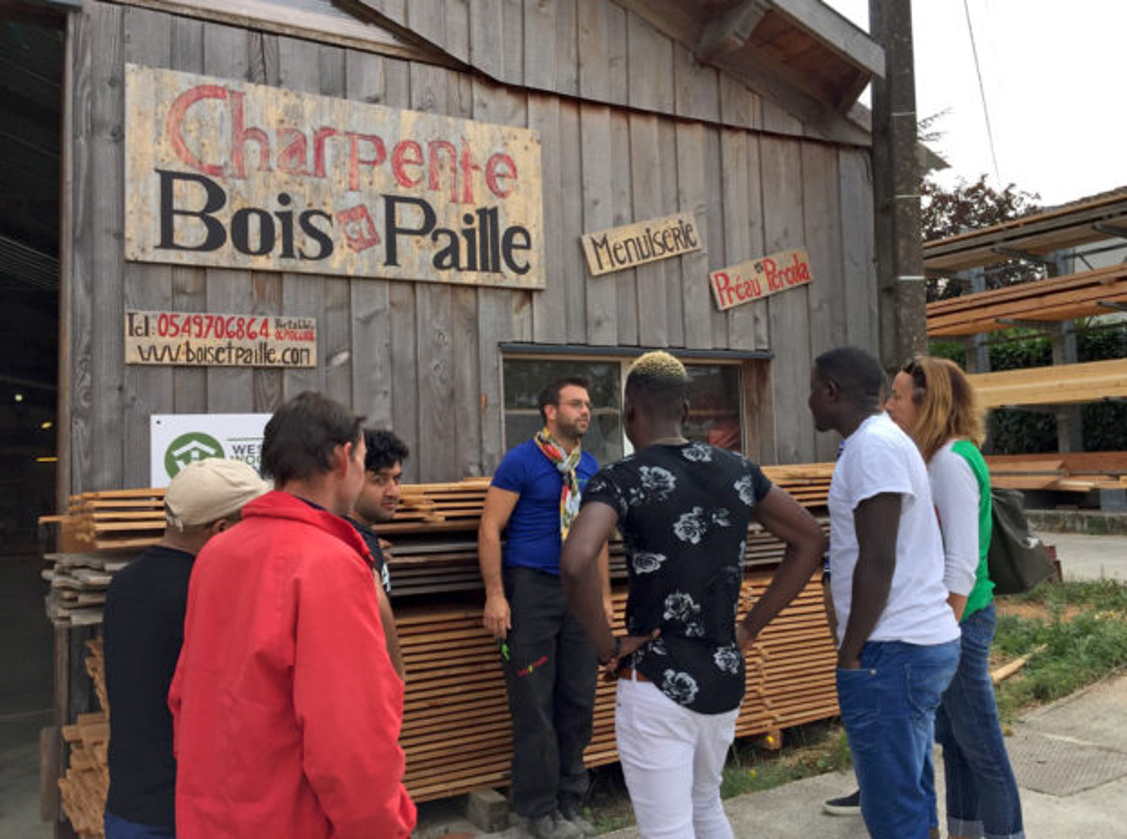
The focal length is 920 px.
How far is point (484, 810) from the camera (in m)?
4.508
